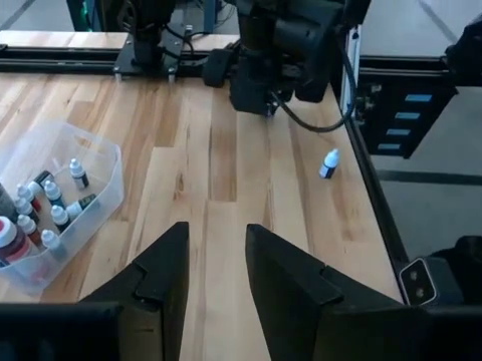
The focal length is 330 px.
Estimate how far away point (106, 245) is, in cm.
41.7
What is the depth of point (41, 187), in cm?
45.9
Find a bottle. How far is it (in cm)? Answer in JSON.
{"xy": [77, 173], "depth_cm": 46.2}
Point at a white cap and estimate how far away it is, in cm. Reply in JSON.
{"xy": [60, 216], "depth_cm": 40.1}
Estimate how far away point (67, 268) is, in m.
0.40
